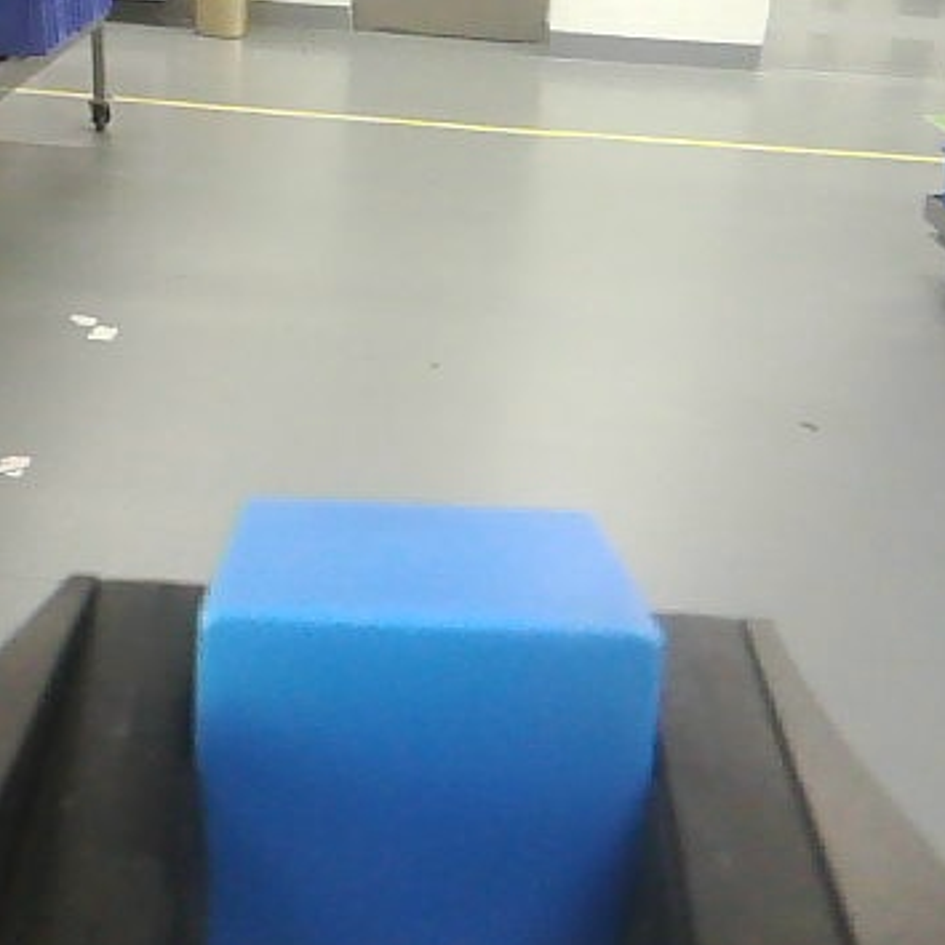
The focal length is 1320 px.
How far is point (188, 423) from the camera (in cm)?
228.1
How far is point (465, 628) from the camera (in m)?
0.091
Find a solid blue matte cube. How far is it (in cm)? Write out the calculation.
Pixel: (431, 679)
Opposite edges: (198, 765), (649, 777)
Apparent span = sqrt((649 - 198)^2 + (777 - 765)^2) = 451 px
Actual span ≈ 3.2 cm
Distance = focal length * actual span / apparent span = 1320 * 3.2 / 451 = 9.4 cm
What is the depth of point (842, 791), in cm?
9.1
